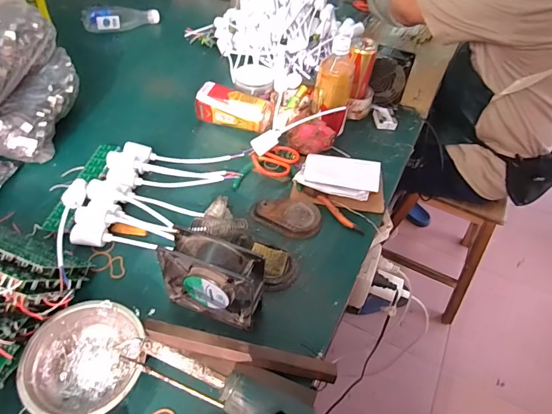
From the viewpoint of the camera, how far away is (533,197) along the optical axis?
40.66 inches

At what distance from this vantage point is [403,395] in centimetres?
117.4

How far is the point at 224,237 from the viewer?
0.587 m

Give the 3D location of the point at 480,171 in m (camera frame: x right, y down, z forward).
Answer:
(0.529, -0.092, 1.008)

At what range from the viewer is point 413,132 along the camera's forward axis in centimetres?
84.0

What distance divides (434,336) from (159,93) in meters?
1.183

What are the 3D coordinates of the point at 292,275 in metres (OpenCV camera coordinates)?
(0.023, 0.098, 0.553)

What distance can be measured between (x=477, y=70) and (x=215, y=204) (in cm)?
73.7

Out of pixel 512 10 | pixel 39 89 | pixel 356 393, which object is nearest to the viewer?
pixel 39 89

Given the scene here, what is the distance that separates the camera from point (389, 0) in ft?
3.333

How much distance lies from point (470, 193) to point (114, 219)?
912 mm

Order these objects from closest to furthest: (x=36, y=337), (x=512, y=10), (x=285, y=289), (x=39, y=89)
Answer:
(x=36, y=337), (x=285, y=289), (x=39, y=89), (x=512, y=10)

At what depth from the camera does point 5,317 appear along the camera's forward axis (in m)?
0.420

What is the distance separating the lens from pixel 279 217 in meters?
0.624

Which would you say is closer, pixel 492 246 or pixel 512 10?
pixel 512 10

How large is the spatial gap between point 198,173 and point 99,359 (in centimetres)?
34.6

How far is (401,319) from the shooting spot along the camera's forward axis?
1357mm

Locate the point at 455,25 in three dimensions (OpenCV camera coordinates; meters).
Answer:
(0.399, -0.402, 0.870)

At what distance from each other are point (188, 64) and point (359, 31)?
0.446 metres

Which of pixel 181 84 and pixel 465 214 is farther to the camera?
pixel 465 214

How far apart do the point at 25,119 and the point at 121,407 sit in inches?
19.56

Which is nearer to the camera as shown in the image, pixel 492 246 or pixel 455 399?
pixel 455 399

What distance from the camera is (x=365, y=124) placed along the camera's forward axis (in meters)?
0.841
